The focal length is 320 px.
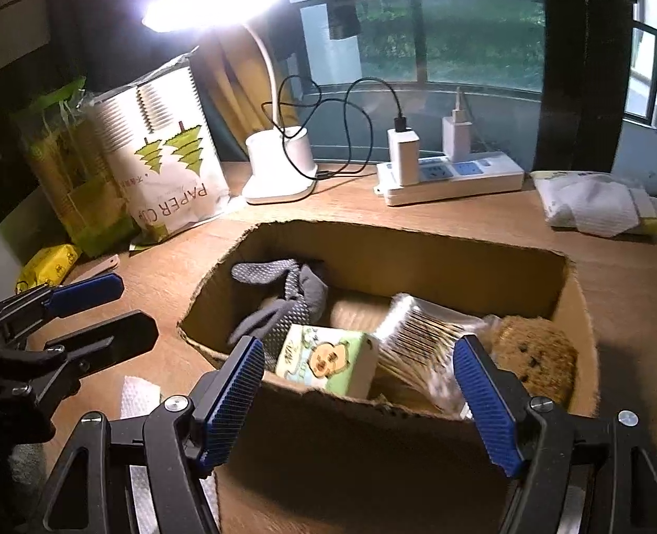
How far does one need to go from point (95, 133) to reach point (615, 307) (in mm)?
610

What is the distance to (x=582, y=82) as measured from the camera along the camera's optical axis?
0.312m

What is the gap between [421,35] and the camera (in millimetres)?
400

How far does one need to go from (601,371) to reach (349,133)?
1.463 feet

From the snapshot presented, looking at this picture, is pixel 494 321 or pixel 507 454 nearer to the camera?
pixel 507 454

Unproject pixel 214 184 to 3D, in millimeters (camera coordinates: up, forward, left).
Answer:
(109, 405, 155)

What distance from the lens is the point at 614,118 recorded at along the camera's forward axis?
30.3 centimetres

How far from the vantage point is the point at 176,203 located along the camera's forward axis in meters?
0.383

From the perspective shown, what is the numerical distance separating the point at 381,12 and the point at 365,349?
0.499m

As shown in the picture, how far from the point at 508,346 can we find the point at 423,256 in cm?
9.4

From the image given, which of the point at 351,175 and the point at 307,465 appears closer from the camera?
the point at 307,465

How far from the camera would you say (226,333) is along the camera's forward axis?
0.252 m

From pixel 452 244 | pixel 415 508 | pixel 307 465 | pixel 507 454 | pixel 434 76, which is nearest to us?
pixel 507 454

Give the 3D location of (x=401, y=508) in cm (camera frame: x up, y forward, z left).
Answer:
(-15.0, 15.4, -4.1)

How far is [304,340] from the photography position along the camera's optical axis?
214mm

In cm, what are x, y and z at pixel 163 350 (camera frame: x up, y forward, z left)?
(-8.1, 27.6, 16.1)

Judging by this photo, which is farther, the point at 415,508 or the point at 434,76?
the point at 434,76

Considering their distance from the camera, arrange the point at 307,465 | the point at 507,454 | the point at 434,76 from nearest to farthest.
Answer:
the point at 507,454, the point at 307,465, the point at 434,76

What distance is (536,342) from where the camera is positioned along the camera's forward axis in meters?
0.161

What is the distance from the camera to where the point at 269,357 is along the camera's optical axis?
0.219 metres

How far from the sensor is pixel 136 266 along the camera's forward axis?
38.0cm

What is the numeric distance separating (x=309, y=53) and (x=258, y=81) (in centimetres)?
13.3

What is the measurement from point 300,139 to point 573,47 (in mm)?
445
